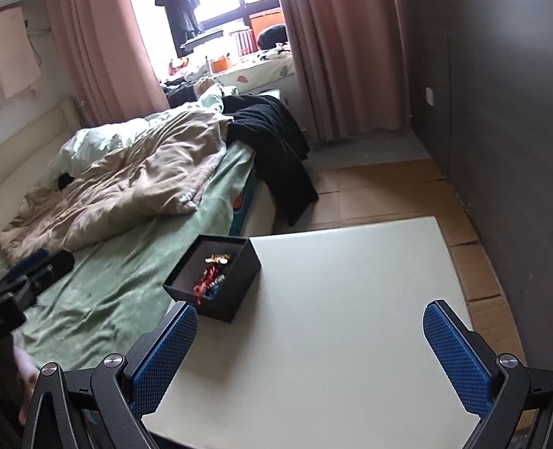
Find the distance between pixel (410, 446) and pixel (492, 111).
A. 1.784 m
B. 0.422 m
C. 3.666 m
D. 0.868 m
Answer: D
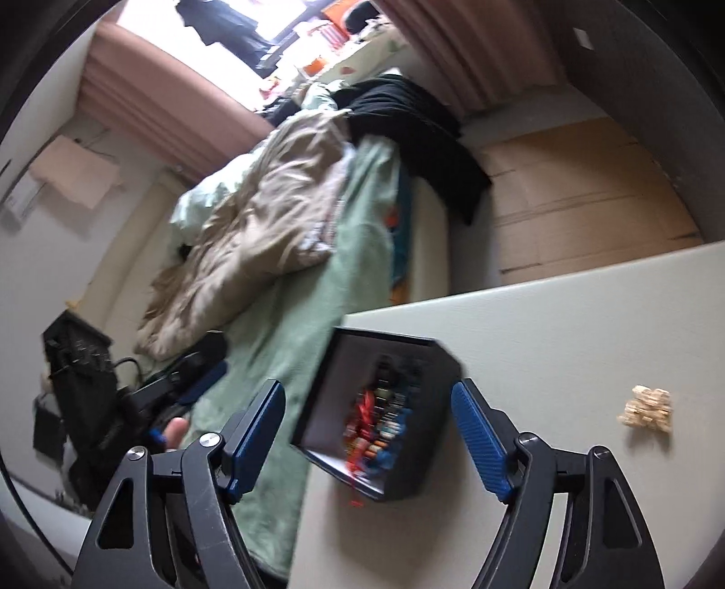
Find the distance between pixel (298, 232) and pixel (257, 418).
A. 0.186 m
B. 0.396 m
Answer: B
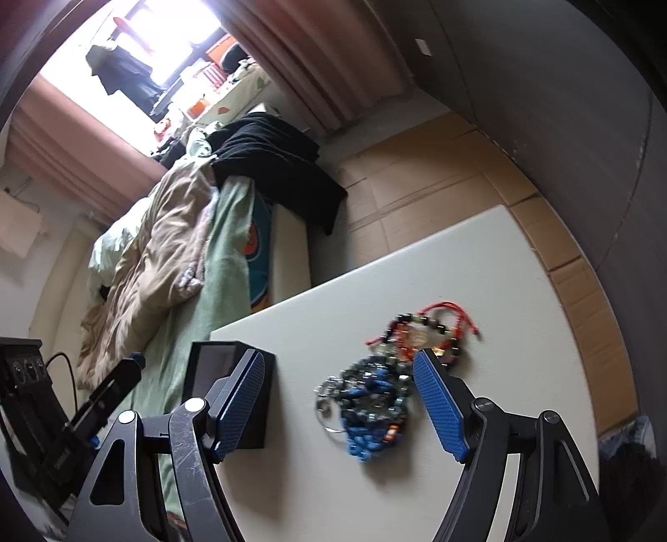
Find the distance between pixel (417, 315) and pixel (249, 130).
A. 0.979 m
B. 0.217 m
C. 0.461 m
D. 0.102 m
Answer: A
